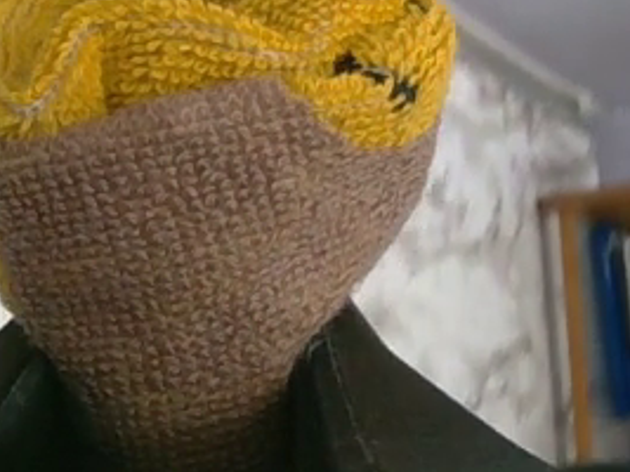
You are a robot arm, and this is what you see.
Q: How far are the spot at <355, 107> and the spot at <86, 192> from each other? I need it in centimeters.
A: Approximately 2.8 cm.
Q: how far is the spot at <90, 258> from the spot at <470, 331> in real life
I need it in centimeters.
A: Approximately 58.1 cm.
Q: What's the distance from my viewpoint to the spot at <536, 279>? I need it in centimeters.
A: Approximately 76.4 cm.
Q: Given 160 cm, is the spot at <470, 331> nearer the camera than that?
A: Yes.
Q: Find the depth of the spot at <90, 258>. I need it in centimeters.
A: Approximately 9.8 cm.
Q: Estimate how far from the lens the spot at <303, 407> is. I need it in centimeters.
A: Approximately 9.9 cm.
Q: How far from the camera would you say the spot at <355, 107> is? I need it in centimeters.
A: Approximately 10.1 cm.
